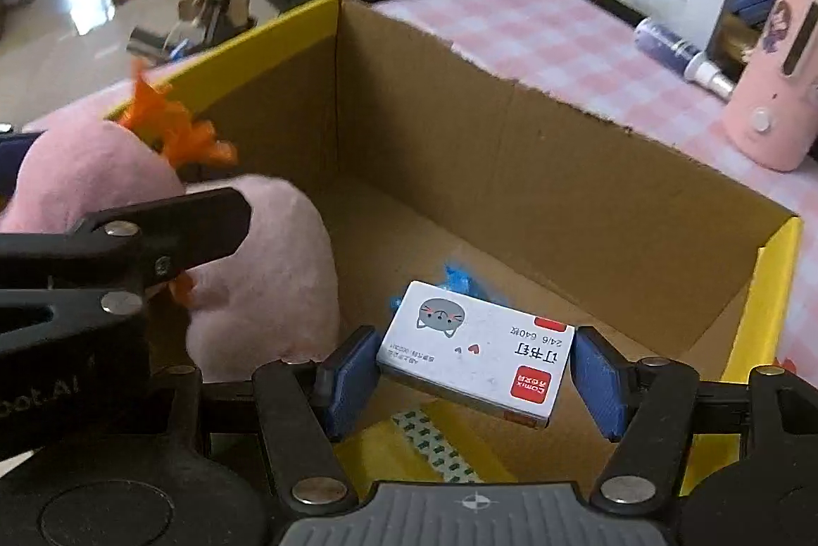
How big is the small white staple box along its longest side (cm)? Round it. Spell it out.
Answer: Five centimetres
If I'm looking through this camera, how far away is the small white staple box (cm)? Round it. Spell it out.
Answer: Thirteen centimetres
